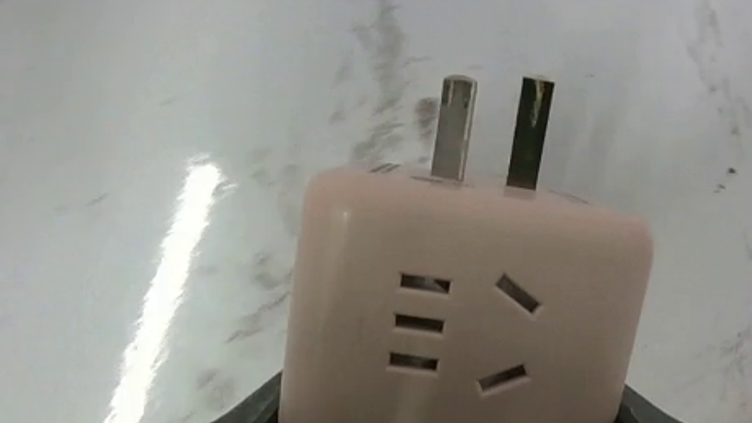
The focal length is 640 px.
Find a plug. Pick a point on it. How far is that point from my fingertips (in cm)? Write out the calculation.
Where the fingertips would meet: at (446, 381), depth ≈ 14.9 cm
Plug: at (466, 307), depth ≈ 10.1 cm
Ahead = object depth - fingertip depth = 10.1 - 14.9 = -4.8 cm
Right of the fingertips ≈ 0.4 cm
Down from the fingertips ≈ -1.8 cm
Total distance = sqrt(ahead^2 + right^2 + down^2) = sqrt((-4.8)^2 + 0.4^2 + (-1.8)^2) = 5.1 cm
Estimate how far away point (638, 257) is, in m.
0.10
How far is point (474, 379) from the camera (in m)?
0.10
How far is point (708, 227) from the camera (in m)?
0.20
